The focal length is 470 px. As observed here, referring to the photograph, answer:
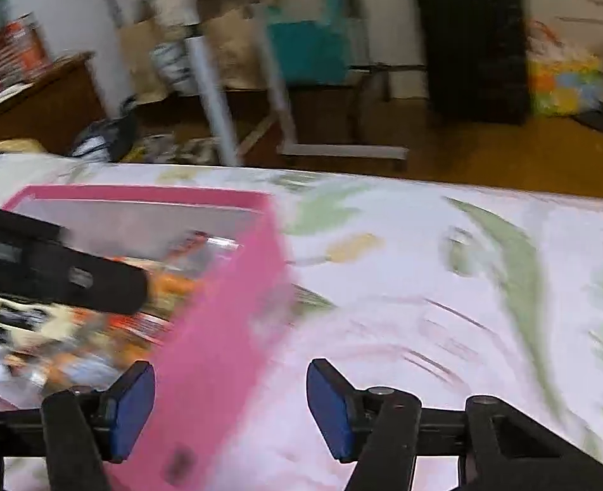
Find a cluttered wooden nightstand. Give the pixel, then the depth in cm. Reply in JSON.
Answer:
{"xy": [26, 92], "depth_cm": 105.2}

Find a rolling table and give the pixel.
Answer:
(235,92)

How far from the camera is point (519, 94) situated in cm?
135.4

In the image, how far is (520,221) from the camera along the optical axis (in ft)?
1.391

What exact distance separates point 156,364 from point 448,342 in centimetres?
21.0

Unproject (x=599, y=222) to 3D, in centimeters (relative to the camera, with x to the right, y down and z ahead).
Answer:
(29.8, -2.6, 40.1)

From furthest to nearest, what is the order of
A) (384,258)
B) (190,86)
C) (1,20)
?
(190,86) → (1,20) → (384,258)

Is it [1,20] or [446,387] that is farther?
[1,20]

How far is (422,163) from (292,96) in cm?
47.1

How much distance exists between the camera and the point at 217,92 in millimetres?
1034

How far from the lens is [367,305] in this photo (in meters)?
0.375

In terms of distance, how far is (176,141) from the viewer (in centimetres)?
164.1

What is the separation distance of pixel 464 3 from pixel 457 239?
1126mm

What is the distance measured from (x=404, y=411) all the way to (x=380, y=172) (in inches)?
50.51

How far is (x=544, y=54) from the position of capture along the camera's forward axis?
1338 mm

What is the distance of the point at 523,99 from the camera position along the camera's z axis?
4.467 ft

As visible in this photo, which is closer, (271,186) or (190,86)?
(271,186)

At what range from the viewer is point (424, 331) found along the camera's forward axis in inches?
13.51

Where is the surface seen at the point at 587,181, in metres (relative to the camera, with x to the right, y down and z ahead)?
(0.813, -0.185, 1.150)
